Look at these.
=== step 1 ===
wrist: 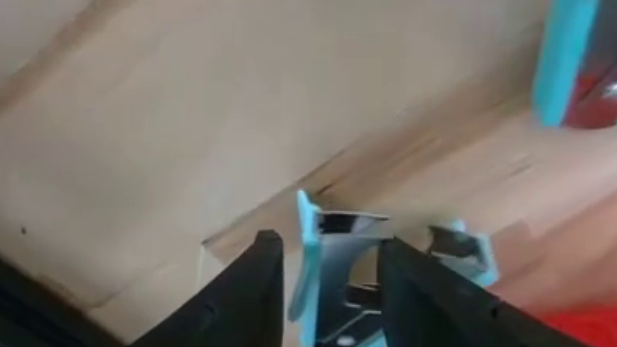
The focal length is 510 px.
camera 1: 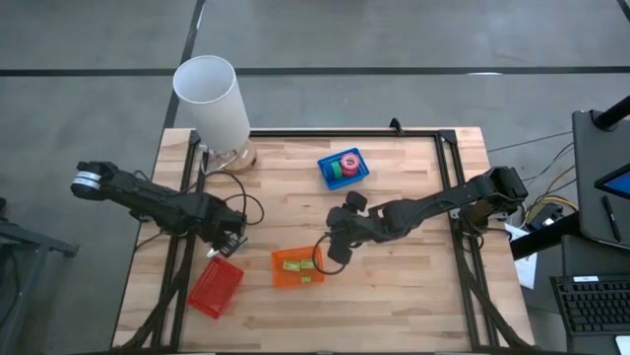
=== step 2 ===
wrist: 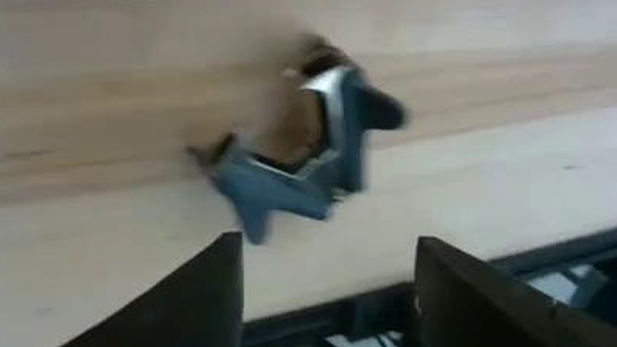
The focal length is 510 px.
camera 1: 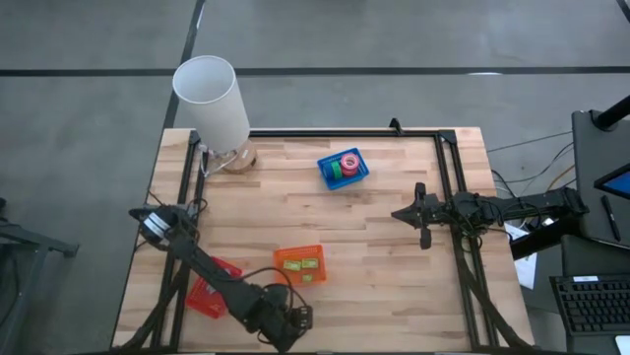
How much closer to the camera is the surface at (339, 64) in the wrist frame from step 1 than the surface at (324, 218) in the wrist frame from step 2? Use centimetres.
5.5
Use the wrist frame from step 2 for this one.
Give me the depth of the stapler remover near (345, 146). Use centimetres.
15.1
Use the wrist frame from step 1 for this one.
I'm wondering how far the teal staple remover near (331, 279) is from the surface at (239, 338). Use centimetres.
5.3
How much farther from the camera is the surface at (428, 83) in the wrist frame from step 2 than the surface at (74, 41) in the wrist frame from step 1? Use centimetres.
6.4
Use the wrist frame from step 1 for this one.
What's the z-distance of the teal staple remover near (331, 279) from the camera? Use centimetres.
11.5
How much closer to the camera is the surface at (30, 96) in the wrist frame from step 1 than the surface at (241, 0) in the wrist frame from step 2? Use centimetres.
2.2
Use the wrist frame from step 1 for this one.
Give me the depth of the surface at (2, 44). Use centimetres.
10.0
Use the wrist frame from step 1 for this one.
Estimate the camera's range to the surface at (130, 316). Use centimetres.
14.2
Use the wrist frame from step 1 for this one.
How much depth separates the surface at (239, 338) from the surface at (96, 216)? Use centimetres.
6.0
